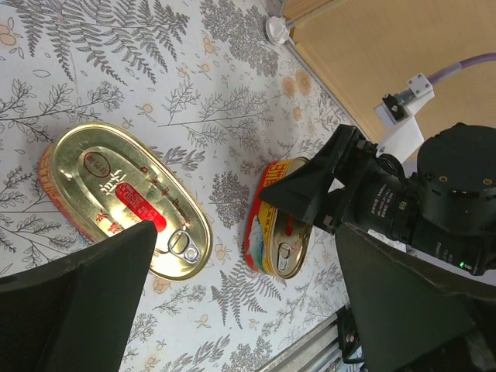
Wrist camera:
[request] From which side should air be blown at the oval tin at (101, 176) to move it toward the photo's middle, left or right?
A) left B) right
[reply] A
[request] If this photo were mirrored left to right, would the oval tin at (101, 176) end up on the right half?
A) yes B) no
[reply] A
